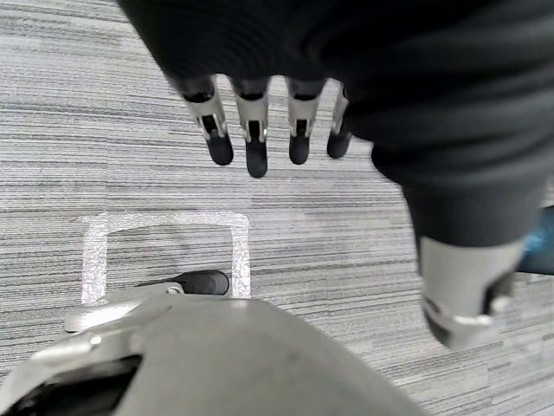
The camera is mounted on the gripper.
Input: Point [384, 393] from point [398, 369], distance in centimetres?
Output: Approximately 70.4 cm
Input: Point [38, 275] is how far from the camera in centimetres?
Output: Approximately 46.8 cm
Input: Distance from camera: which is greater, the white tape square located at [165, 255] or point [384, 393]?
Output: The white tape square located at [165, 255]
Input: Nearer to camera: point [144, 341], or point [526, 304]?
Output: Point [144, 341]
